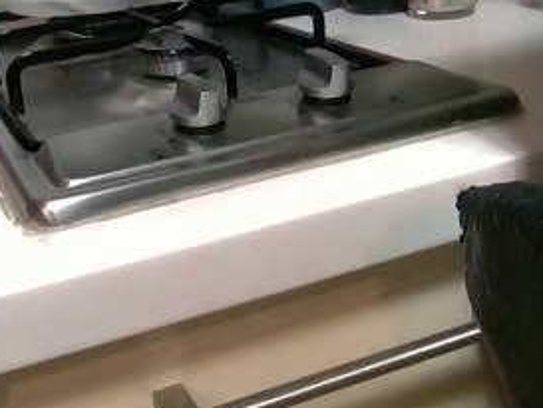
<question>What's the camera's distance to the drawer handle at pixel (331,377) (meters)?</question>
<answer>0.411</answer>
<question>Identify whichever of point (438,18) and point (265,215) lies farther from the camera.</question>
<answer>point (438,18)</answer>
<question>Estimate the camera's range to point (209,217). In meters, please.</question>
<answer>0.377</answer>
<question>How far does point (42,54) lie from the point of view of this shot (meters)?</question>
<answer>0.545</answer>
